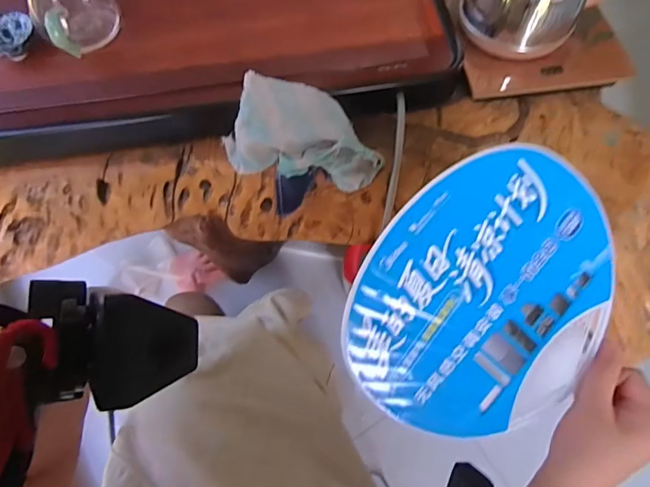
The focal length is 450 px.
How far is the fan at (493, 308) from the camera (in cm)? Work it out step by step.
Edge pixels: (479, 152), (477, 438)
True size ≈ 21.8 cm
Size in pixels = √((479 − 477)² + (438 − 152)²) = 286 px
Depth = focal length × true size ÷ size in pixels = 450 × 21.8 ÷ 286 = 34.3 cm
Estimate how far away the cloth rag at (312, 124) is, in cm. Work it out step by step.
Edge pixels: (234, 121), (382, 158)
True size ≈ 16.8 cm
Size in pixels = √((382 − 234)² + (158 − 121)²) = 153 px
Depth = focal length × true size ÷ size in pixels = 450 × 16.8 ÷ 153 = 49.4 cm
